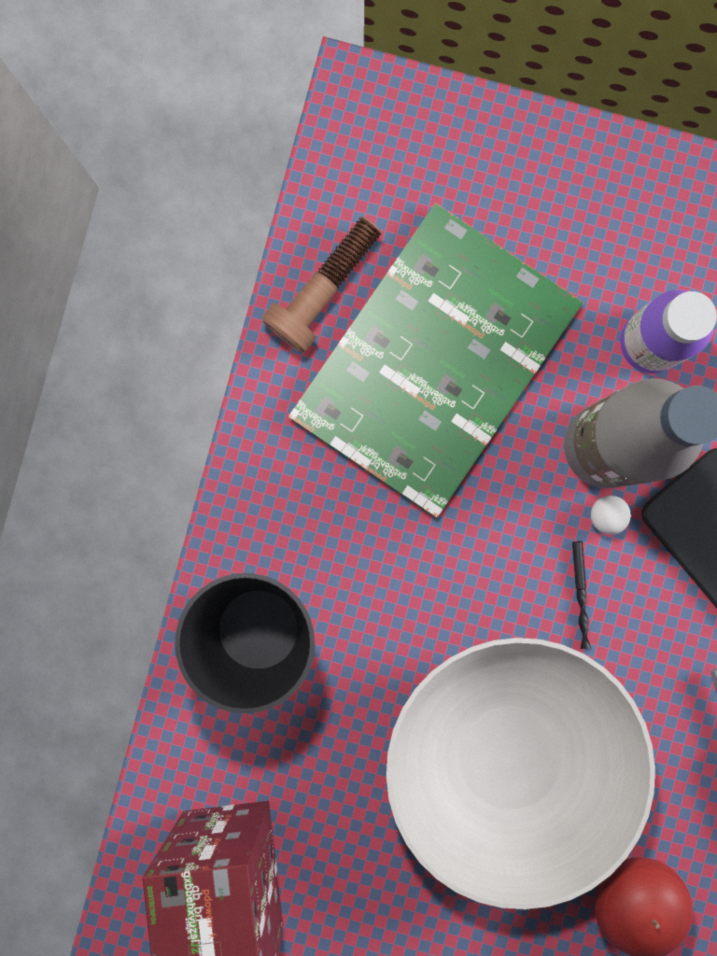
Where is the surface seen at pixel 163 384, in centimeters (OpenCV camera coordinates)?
(-25.1, -12.1, 159.6)

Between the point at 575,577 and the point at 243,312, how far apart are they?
0.853 meters

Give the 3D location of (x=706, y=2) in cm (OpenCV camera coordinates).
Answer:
(28.2, -38.6, 100.2)

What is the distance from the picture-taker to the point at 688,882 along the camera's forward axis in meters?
0.849

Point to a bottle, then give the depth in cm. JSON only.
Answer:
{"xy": [667, 330], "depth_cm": 76.9}

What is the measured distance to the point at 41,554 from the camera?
1587 millimetres

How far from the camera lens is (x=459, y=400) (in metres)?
0.851

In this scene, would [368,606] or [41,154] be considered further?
[41,154]

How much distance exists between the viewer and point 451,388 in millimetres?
852

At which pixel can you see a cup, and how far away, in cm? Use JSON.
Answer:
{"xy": [245, 642], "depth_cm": 85.2}

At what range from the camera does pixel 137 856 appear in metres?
0.850

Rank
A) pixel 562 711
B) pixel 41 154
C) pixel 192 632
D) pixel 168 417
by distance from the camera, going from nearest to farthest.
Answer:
pixel 192 632, pixel 562 711, pixel 41 154, pixel 168 417

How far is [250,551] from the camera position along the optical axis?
85.9 cm

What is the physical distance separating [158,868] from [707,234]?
0.557 meters

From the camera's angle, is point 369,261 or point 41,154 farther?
point 41,154

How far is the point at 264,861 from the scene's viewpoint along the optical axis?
2.549ft

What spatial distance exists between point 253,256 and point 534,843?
970 millimetres

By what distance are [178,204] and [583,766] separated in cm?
101.7

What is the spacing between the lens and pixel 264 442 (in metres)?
0.862
